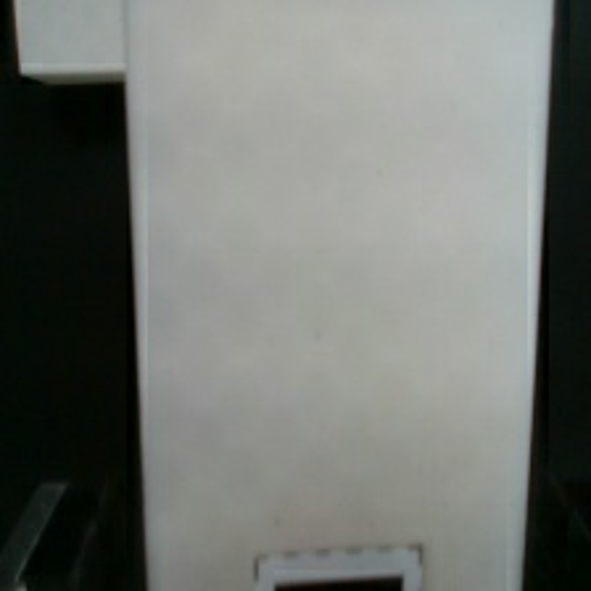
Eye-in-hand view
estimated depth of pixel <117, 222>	21.5 centimeters.
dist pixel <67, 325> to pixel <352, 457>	20.1 centimeters.
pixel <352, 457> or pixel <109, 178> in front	Pixel <352, 457>.
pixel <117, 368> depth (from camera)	22.2 centimeters.
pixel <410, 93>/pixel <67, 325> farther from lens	Pixel <67, 325>.
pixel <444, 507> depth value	6.4 centimeters.
